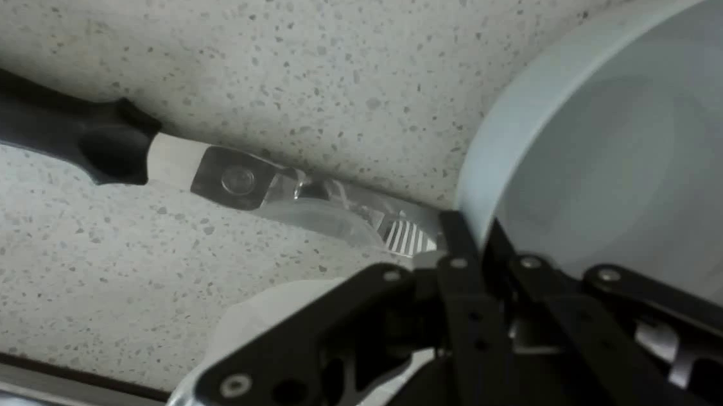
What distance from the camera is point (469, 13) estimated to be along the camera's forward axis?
0.620 feet

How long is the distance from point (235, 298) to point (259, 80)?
105 mm

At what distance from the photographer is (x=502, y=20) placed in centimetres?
19.2

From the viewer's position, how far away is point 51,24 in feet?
0.570

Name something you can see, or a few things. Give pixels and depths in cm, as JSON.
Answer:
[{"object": "white bowl", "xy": [639, 155], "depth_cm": 21.0}]

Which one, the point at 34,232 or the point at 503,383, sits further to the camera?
the point at 34,232

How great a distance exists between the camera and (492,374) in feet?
0.257

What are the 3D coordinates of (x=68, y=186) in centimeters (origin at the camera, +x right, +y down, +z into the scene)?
(-12.0, -0.7, 19.8)

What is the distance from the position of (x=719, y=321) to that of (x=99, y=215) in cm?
21.7

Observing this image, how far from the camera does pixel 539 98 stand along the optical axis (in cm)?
13.5

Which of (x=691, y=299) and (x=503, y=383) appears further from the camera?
(x=691, y=299)

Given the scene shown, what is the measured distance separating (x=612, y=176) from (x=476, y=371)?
0.560ft

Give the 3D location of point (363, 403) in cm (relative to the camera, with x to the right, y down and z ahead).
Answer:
(0.0, 4.8, 11.3)

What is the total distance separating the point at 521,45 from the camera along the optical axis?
197 millimetres

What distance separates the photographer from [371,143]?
0.676 feet

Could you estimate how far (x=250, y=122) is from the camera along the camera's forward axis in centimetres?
19.6

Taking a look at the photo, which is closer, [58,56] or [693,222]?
[58,56]

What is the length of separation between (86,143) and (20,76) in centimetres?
3.3
